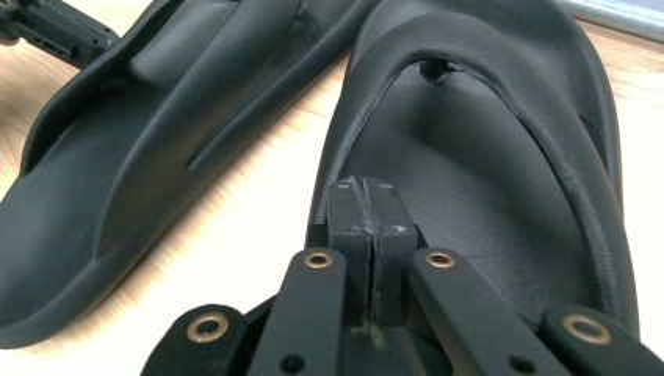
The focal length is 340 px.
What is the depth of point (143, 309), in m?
0.17
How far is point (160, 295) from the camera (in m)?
0.17
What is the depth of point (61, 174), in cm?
18.2
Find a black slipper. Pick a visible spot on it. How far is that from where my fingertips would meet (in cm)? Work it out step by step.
Where the fingertips would meet: pixel (358, 207), depth ≈ 11.2 cm
Black slipper: pixel (151, 121), depth ≈ 14.1 cm
Forward = object depth - fingertip depth = 14.1 - 11.2 = 2.9 cm
Right of the fingertips ≈ -8.4 cm
Down from the fingertips ≈ -3.4 cm
Straight-line distance = √(forward² + right² + down²) = √(2.9² + (-8.4)² + (-3.4)²) = 9.5 cm
